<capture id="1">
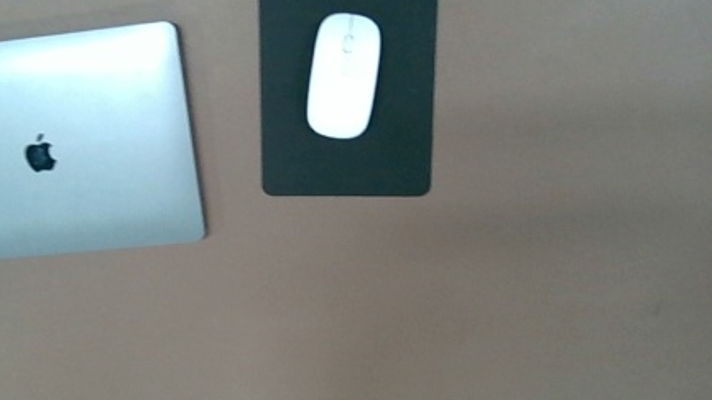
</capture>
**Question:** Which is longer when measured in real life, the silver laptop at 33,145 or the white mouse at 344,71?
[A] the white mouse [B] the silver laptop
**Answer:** [B] the silver laptop

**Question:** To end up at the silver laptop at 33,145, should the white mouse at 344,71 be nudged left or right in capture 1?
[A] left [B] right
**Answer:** [A] left

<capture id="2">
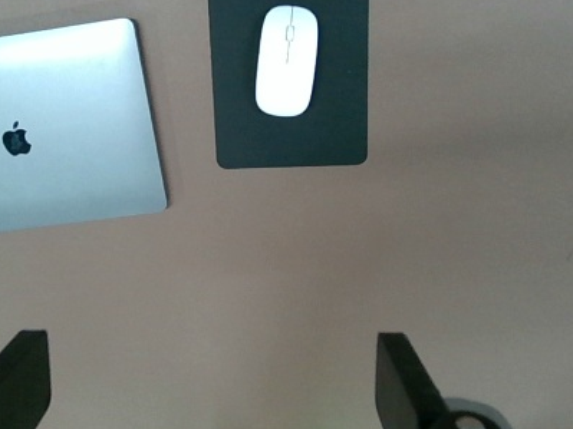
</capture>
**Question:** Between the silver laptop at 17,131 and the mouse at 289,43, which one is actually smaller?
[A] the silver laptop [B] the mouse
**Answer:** [B] the mouse

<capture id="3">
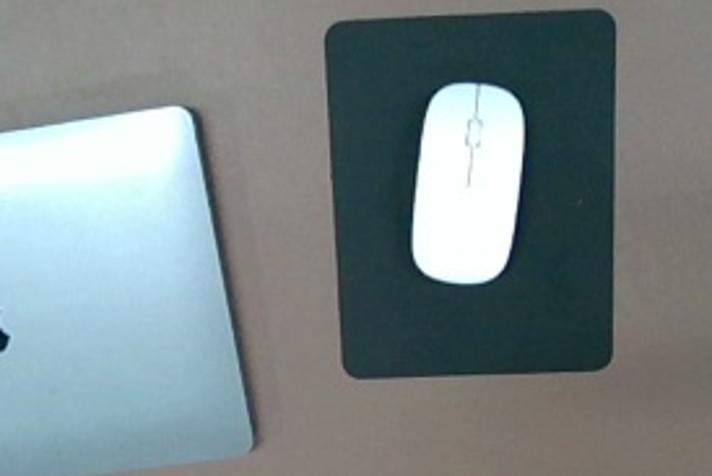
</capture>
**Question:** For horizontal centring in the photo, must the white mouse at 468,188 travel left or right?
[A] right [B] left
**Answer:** [B] left

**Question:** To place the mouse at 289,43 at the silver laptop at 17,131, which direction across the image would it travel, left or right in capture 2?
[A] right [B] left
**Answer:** [B] left

